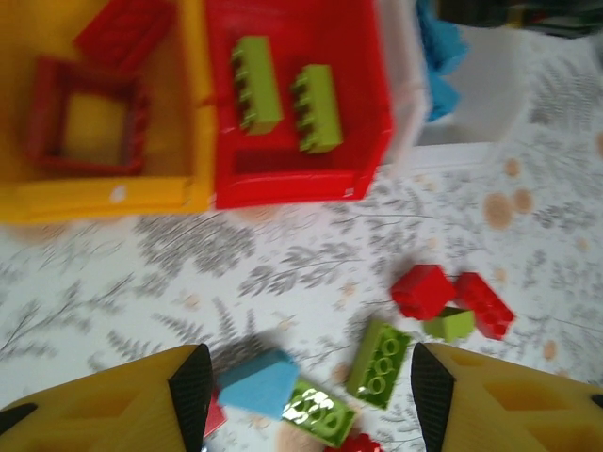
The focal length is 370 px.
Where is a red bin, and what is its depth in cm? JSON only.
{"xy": [292, 188], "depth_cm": 26.2}
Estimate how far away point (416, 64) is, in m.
0.264
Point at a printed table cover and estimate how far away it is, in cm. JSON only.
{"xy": [311, 254], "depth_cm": 30.5}
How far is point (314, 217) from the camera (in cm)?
30.8
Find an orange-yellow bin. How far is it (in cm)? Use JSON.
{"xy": [104, 200], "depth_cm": 21.9}
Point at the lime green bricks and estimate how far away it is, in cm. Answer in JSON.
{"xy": [318, 108], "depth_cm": 28.1}
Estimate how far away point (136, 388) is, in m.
0.069
